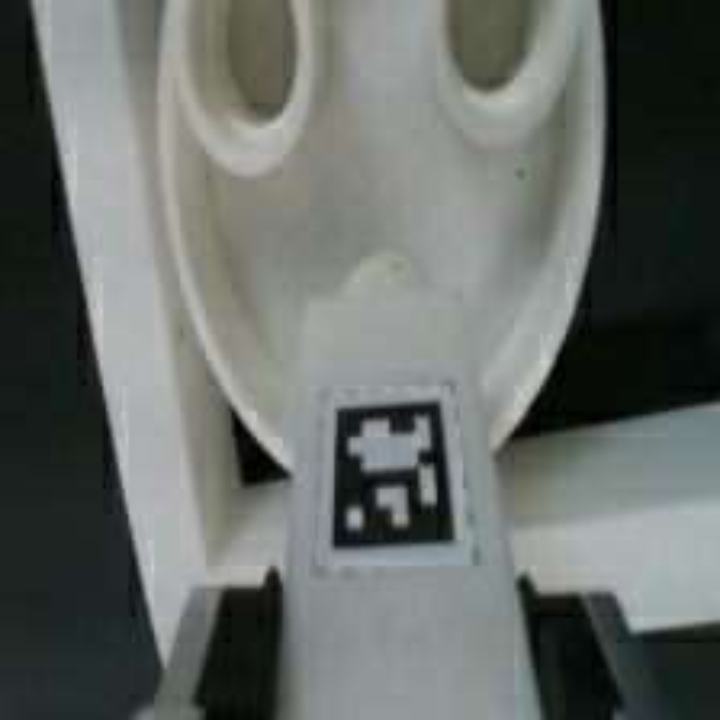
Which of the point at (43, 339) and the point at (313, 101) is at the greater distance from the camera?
point at (43, 339)
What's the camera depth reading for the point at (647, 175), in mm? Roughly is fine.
143
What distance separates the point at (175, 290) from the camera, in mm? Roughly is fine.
137
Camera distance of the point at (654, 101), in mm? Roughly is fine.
139
